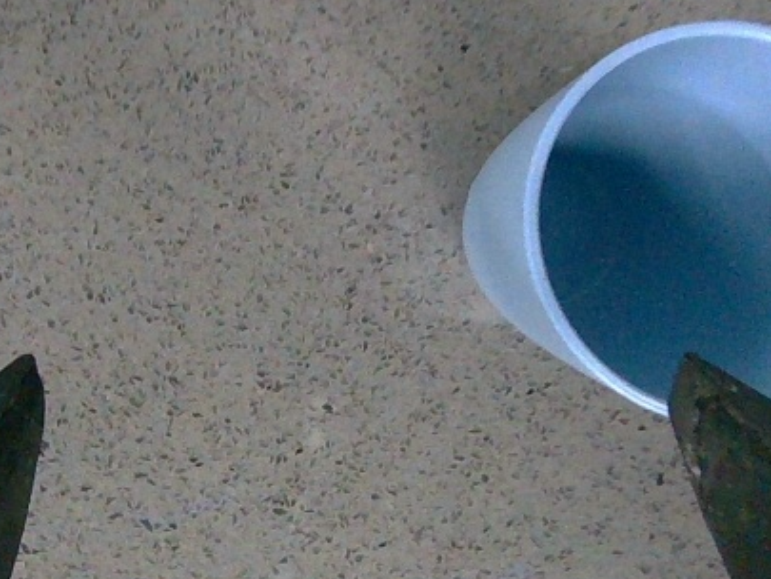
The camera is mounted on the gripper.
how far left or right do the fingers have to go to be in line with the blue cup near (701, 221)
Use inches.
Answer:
Right 4.2 inches.
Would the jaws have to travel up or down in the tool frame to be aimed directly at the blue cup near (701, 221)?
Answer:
Down.
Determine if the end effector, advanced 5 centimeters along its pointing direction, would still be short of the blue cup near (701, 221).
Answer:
Yes.
